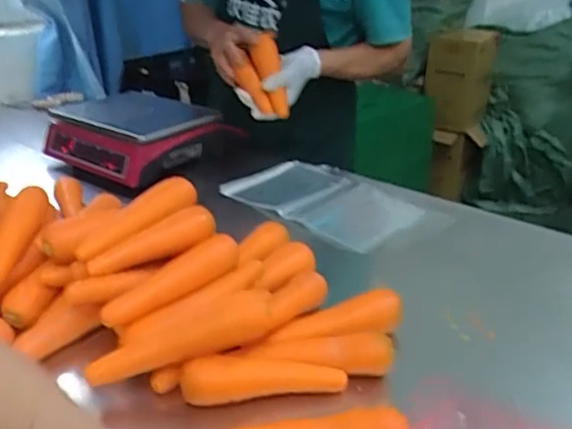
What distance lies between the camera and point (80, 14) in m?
1.86

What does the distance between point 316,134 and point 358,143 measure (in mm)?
248

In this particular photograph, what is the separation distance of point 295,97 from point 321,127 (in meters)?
0.15

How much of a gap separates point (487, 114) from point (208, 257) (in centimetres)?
230.1

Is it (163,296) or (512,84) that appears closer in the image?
(163,296)

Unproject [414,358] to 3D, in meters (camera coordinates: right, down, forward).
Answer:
(0.201, 0.225, 0.893)

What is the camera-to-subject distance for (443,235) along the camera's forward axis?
904 mm

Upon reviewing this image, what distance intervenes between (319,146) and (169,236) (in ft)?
2.82

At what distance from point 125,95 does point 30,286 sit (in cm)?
81.0

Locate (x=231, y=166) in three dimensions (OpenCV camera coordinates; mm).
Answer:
(-115, -101, 1210)

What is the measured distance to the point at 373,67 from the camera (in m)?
1.18

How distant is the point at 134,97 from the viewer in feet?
4.45

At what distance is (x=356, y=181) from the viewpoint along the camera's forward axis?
1100 mm

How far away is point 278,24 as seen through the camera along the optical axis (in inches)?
49.63

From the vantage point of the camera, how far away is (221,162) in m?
1.21

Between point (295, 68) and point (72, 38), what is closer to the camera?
point (295, 68)

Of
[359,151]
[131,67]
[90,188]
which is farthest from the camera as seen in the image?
[131,67]

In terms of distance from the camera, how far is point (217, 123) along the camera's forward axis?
3.927 feet

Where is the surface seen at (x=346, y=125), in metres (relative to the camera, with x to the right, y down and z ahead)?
(0.149, -0.220, 1.410)

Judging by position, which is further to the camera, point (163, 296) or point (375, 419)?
point (163, 296)

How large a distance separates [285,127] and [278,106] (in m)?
0.27

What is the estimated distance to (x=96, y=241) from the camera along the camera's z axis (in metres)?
0.69

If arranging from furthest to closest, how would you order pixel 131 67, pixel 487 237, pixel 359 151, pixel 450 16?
pixel 450 16
pixel 131 67
pixel 359 151
pixel 487 237
